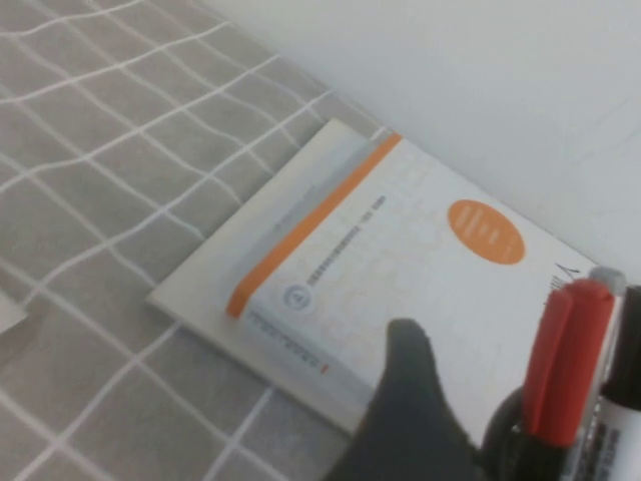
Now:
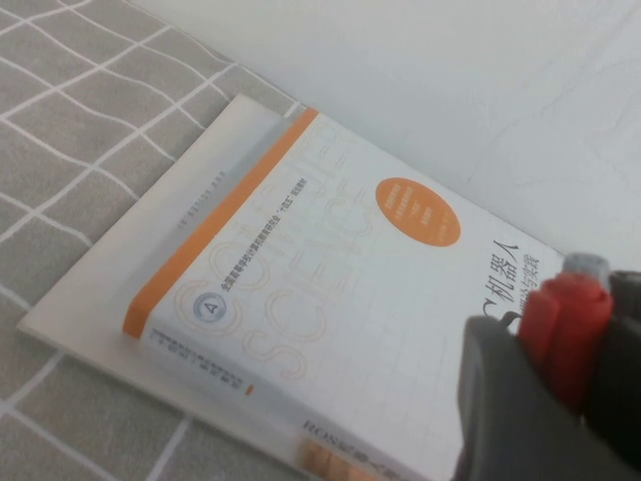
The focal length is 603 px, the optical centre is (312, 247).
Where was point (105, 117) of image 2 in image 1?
[220, 134]
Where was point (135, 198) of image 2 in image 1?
[240, 204]
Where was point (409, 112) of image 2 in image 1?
[488, 140]
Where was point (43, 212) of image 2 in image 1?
[169, 210]
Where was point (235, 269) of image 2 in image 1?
[320, 268]
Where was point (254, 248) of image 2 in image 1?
[337, 252]
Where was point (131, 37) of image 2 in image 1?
[245, 64]
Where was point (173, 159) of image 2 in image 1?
[273, 173]
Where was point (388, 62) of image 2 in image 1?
[471, 94]
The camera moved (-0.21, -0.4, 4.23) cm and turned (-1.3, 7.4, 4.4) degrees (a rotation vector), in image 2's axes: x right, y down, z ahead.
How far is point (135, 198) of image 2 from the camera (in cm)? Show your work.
Same point in image 1: (240, 204)
Lens distortion: small
With the camera's turn undone = (240, 204) rotated by (1.3, -7.4, -4.4) degrees = (155, 198)
Disparity in x = 155 − 135 = 20 px
Pixels from centre = 155 − 312 = -157 px
Depth = (focal length × move right − pixels from centre × move ahead) ÷ disparity = (603 × (-0.21) − (-157) × 4.23) ÷ 20 = (-126.63 − (-664.11)) ÷ 20 = 537.48 ÷ 20 = 26.9 cm
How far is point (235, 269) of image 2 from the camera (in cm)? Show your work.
Same point in image 1: (320, 268)
Lens distortion: small
With the camera's turn undone = (320, 268) rotated by (1.3, -7.4, -4.4) degrees = (243, 257)
Disparity in y = 257 − 269 = -12 px
Pixels from centre = 257 − 247 = 10 px
Depth = (focal length × move down − pixels from centre × move ahead) ÷ disparity = (603 × (-0.4) − 10 × 4.23) ÷ (-12) = (-241.2 − 42.3) ÷ (-12) = -283.5 ÷ (-12) = 23.6 cm
